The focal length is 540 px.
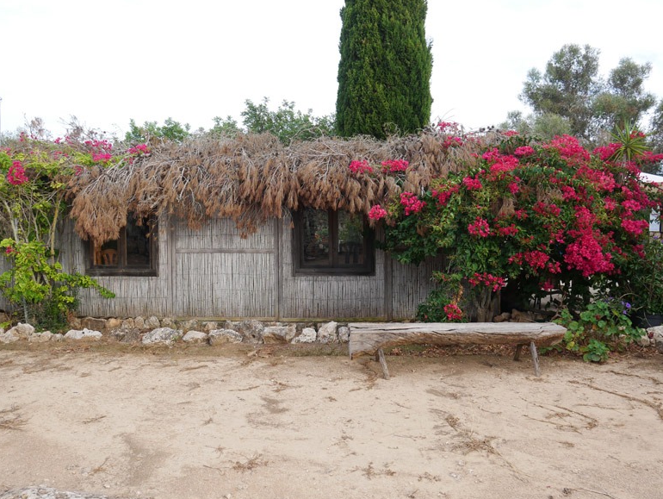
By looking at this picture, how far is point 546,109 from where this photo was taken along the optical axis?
2621 cm

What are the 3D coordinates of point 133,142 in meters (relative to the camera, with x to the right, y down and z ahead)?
(-3.15, -1.69, 8.59)

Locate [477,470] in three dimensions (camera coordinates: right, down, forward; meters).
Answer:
(0.95, 1.44, 3.50)

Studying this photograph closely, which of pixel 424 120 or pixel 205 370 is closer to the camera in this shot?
pixel 205 370

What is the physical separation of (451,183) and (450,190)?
3.9 inches

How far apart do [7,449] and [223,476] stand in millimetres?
1718

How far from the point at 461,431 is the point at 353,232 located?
169 inches

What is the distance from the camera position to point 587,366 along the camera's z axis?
606 cm

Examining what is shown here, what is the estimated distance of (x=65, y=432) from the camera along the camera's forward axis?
4280mm

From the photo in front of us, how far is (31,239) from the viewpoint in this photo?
8107 mm

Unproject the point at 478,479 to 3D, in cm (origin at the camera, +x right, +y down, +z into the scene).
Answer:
(92, 144, 338)

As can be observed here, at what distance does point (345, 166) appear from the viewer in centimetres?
739

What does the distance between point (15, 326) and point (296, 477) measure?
6.38m

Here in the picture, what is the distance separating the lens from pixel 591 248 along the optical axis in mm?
6452

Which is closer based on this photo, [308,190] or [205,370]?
[205,370]

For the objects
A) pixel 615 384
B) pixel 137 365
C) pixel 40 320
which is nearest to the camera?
pixel 615 384

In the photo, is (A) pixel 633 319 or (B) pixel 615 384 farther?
(A) pixel 633 319

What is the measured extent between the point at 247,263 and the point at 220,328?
1.04 metres

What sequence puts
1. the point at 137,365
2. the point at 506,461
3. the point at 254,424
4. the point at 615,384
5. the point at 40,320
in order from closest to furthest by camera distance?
the point at 506,461 → the point at 254,424 → the point at 615,384 → the point at 137,365 → the point at 40,320

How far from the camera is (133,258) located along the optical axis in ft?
27.6

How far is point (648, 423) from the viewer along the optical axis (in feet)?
14.3

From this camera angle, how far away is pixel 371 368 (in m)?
6.16

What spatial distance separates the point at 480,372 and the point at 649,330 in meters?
2.68
